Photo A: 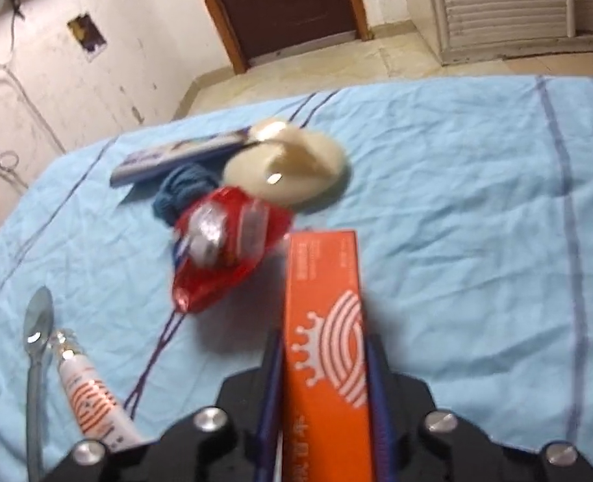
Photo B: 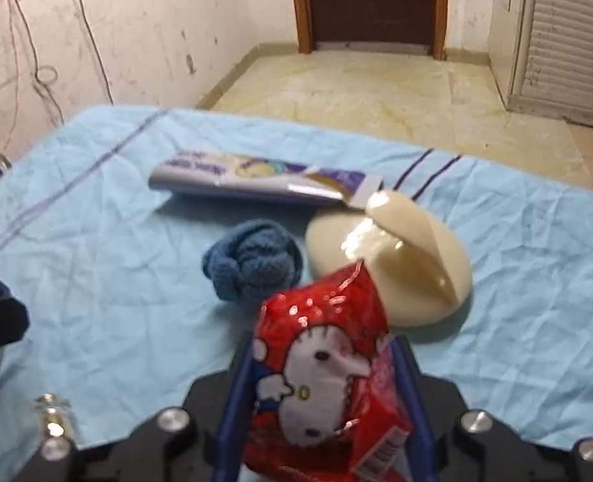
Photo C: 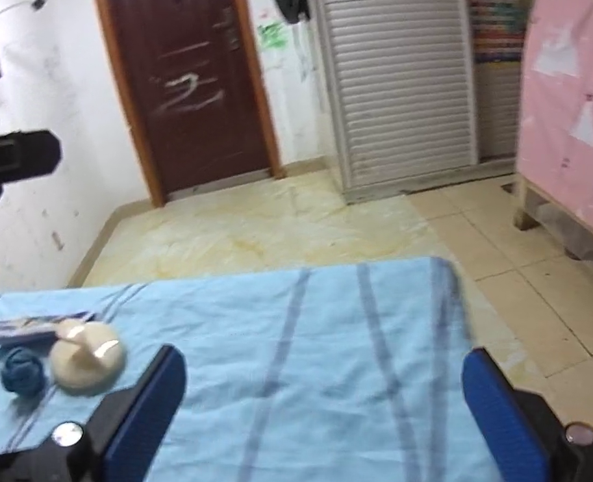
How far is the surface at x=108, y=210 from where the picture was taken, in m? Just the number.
2.501

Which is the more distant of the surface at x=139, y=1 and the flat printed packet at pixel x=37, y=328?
surface at x=139, y=1

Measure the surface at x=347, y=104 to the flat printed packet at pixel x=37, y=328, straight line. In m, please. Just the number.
1.784

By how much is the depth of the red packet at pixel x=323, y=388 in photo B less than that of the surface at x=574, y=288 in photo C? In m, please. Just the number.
1.105

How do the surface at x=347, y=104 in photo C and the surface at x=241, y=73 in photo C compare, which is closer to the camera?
surface at x=347, y=104 in photo C

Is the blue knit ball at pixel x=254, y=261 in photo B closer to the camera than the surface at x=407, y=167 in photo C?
Yes.

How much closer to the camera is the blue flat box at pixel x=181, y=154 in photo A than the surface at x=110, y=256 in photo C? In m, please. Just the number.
1.904

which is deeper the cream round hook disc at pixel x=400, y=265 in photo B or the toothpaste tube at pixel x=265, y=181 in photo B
toothpaste tube

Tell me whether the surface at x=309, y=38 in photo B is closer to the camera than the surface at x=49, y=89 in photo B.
No.

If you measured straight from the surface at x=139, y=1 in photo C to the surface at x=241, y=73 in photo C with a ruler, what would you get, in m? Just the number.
0.837

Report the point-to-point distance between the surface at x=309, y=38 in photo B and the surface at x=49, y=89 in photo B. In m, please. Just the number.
1.745

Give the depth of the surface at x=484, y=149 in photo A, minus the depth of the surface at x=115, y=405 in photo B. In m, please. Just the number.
0.050

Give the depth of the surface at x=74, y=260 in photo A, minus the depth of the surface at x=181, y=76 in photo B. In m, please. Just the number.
-1.453

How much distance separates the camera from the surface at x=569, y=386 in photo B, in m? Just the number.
0.117

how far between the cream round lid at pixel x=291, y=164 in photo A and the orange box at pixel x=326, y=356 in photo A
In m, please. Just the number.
0.119

